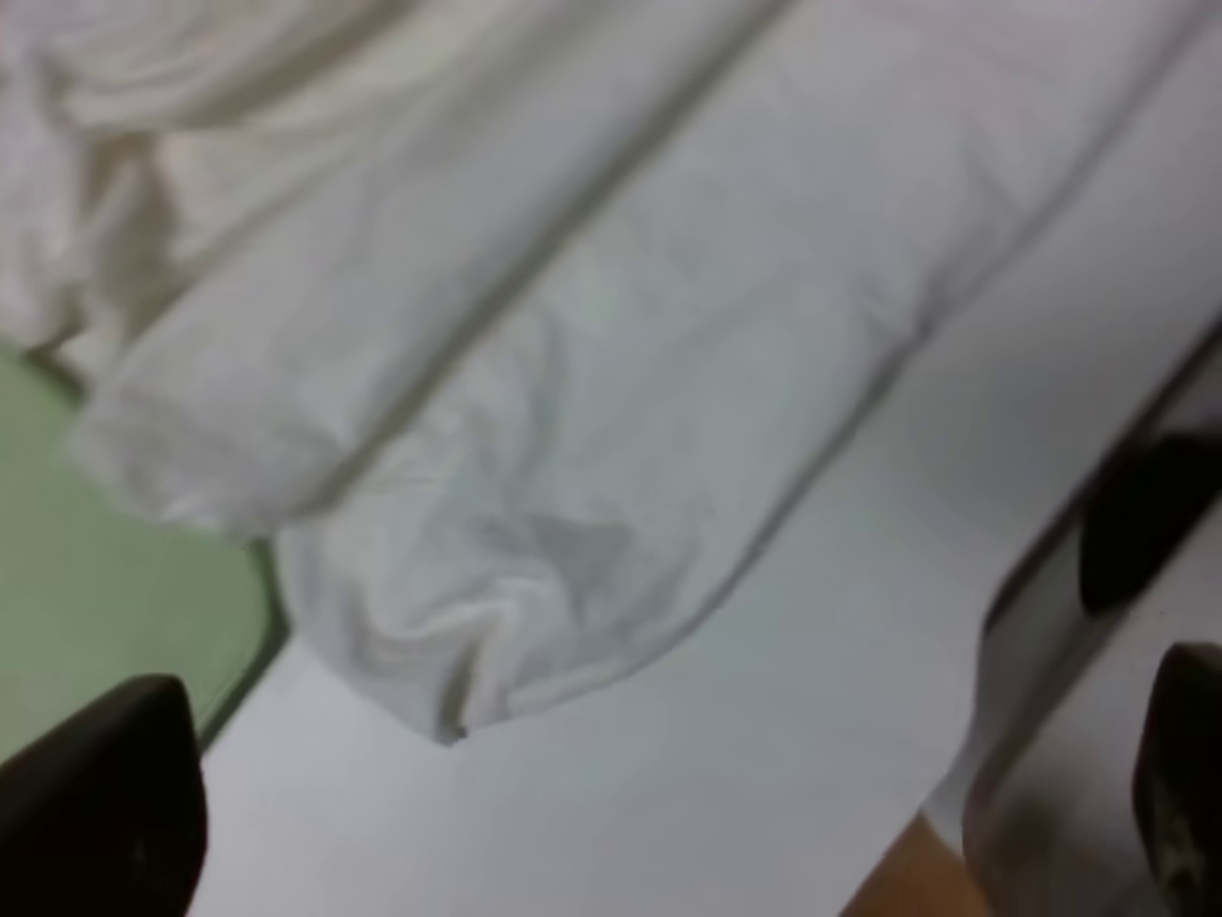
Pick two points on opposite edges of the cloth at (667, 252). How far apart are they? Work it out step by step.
Physical span ≈ 18.7 cm
Opposite edges: (458, 76), (857, 412)
Span in the image = √((857 − 458)² + (412 − 76)²) = 522 px
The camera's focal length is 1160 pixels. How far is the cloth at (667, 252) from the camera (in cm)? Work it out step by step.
Depth = focal length × physical span / span in the image = 1160 × 18.7 / 522 = 41.6 cm
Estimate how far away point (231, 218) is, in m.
0.427
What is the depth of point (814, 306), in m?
0.406
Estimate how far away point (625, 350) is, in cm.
41.0
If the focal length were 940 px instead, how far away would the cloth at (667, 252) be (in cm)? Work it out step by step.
Depth = focal length × physical span / span in the image = 940 × 18.7 / 522 = 33.7 cm
